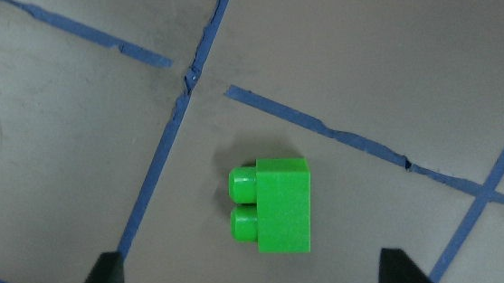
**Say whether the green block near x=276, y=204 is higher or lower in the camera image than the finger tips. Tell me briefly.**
In the camera image, the green block near x=276, y=204 appears higher than the finger tips.

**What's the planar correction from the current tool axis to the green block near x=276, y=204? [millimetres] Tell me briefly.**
Move the gripper 28 millimetres right and 21 millimetres down.

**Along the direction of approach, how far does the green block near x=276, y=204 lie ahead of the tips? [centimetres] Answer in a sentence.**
In the pointing direction, the distance still to close between the jaws and the green block near x=276, y=204 is 13.1 centimetres.

